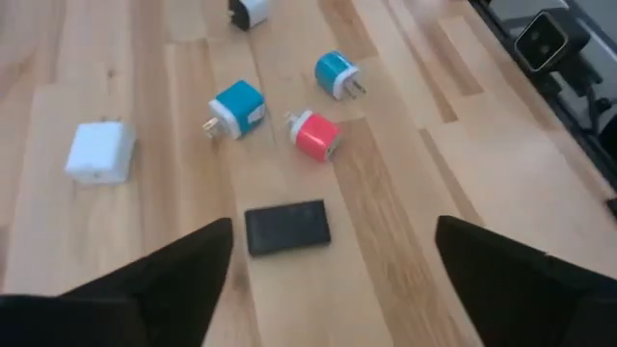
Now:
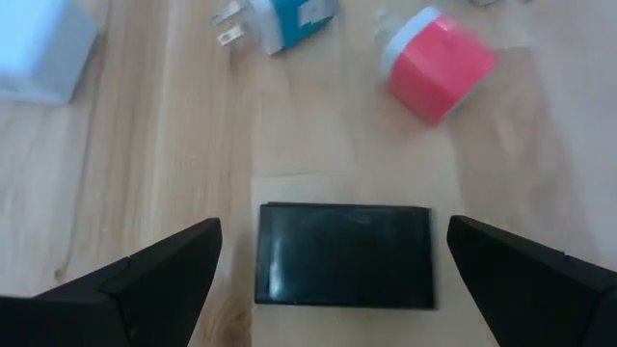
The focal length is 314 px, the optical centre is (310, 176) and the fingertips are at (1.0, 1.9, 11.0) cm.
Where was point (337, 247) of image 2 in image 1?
[284, 223]
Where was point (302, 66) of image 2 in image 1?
[252, 142]
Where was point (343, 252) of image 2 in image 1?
[287, 225]
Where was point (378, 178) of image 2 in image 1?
[300, 191]
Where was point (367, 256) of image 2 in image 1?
[298, 225]
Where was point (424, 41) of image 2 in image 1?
[309, 124]
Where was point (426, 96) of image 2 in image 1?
[315, 149]
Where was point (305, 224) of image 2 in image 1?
[267, 216]
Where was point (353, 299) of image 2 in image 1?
[294, 243]
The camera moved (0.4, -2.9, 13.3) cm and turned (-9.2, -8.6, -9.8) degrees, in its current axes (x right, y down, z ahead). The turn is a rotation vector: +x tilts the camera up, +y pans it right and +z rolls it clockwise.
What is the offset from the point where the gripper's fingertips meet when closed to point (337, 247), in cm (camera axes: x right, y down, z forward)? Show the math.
In image 1: (284, 223)
Lens distortion: small
With the camera's turn undone = (284, 223) rotated by (9.2, 8.6, 9.8) degrees = (328, 171)
Disparity in y = 171 - 247 = -76 px
Pixels from centre = 171 - 176 = -5 px
Depth = (focal length · move down - pixels from centre · move ahead) / disparity = (314 · (-2.9) - (-5) · 13.3) / (-76) = (-910.6 - (-66.5)) / (-76) = -844.1 / (-76) = 11.1 cm
Right of the camera = (x - centre x) · depth / focal length = (337 - 310) · 11.1 / 314 = 1.0 cm
Down from the camera = (y - centre y) · depth / focal length = (247 - 176) · 11.1 / 314 = 2.5 cm
From the fingertips = (right, down, depth) - fingertips = (1.0, 2.5, 11.1) - (1.0, 1.9, 11.0) = (0.0, 0.6, 0.1) cm
Would closing now pinch that exact spot? yes
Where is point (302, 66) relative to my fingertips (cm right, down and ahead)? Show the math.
In image 1: (252, 142)
Lens distortion: small
With the camera's turn undone = (252, 142) rotated by (9.2, 8.6, 9.8) degrees = (310, 85)
Disparity in y = 85 - 66 = 19 px
Pixels from centre = 85 - 176 = -91 px
Depth = (focal length · move down - pixels from centre · move ahead) / disparity = (314 · (-2.9) - (-91) · 13.3) / 19 = (-910.6 - (-1210.3)) / 19 = 299.7 / 19 = 15.8 cm
Right of the camera = (x - centre x) · depth / focal length = (302 - 310) · 15.8 / 314 = -0.4 cm
Down from the camera = (y - centre y) · depth / focal length = (66 - 176) · 15.8 / 314 = -5.5 cm
From the fingertips = (right, down, depth) - fingertips = (-0.4, -5.5, 15.8) - (1.0, 1.9, 11.0) = (-1.4, -7.4, 4.8) cm
Would closing now pinch that exact spot? no
